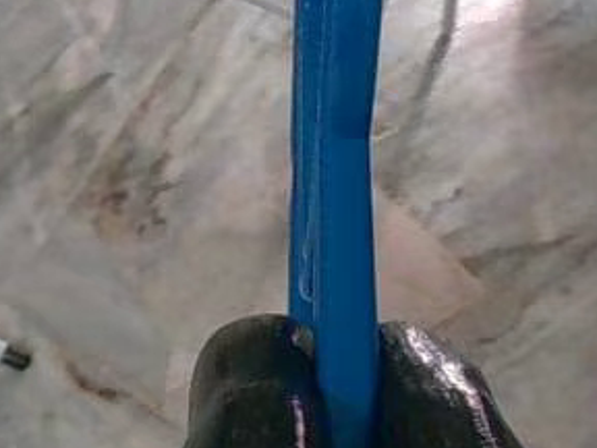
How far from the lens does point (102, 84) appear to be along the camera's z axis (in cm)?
128.2

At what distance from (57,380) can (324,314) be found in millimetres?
918

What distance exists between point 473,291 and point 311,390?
0.996 m

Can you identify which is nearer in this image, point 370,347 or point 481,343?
point 370,347

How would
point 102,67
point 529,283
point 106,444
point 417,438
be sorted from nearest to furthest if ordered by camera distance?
point 417,438, point 106,444, point 529,283, point 102,67

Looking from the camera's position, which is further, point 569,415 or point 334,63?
point 569,415

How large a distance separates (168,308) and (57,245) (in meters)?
0.177

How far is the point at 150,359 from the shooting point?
96.4 cm

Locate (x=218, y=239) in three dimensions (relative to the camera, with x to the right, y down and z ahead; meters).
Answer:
(-0.103, 0.022, 1.088)

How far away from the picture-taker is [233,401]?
0.236 ft

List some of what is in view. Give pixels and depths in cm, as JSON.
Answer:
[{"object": "blue bar", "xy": [340, 121], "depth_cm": 8.6}]

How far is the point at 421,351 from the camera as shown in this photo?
3.17 inches

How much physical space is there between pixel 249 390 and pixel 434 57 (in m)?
1.329

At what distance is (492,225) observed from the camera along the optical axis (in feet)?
3.679

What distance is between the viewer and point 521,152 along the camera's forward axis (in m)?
1.214

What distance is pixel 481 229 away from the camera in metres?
1.115

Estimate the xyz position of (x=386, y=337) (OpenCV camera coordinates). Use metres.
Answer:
(0.009, 0.011, 0.083)

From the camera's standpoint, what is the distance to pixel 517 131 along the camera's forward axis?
48.97 inches
